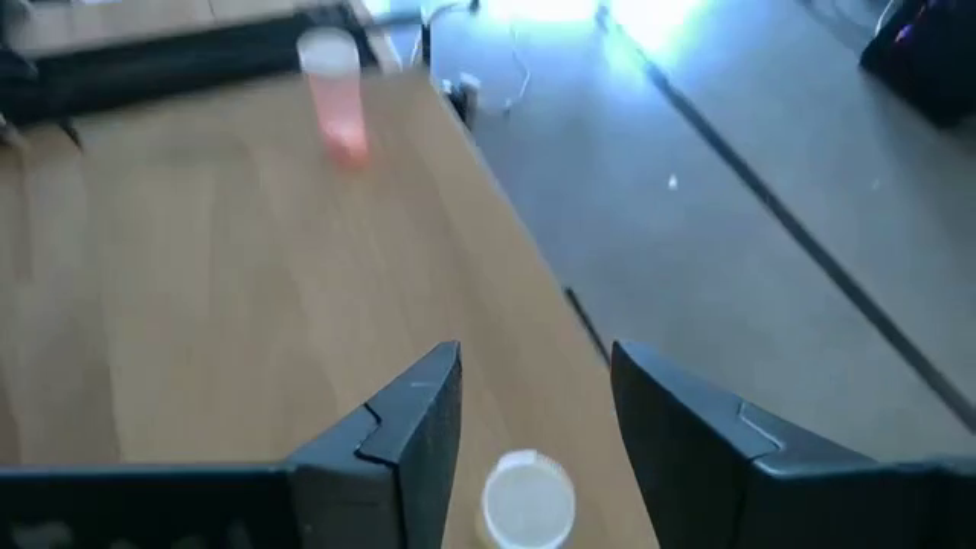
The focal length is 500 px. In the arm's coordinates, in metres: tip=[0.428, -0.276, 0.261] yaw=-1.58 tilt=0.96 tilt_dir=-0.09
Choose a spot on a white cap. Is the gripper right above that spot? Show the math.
White cap: pixel (526, 496)
Spot straight below the gripper: (492, 475)
Gap right in the picture: about 0.003 m
Gap up in the picture: about -0.020 m
Picture right, in the arm's axes = (cos(yaw), sin(yaw)) = (cos(-1.58), sin(-1.58)) = (-0.009, -1.000)
Picture up, in the arm's axes = (-sin(yaw), cos(yaw)) = (1.000, -0.009)
Move = gap right * picture right + gap up * picture up = 0.003 * (-0.009, -1.000) + (-0.020) * (1.000, -0.009) = (-0.020, -0.003) m
New position = tip + move = (0.428, -0.276) + (-0.020, -0.003) = (0.408, -0.279) m
Length of the move = sqrt((-0.020)^2 + (-0.003)^2) = 0.02022 m
Lined up (within 0.02 m)? 0.02022 >= 0.02, so no
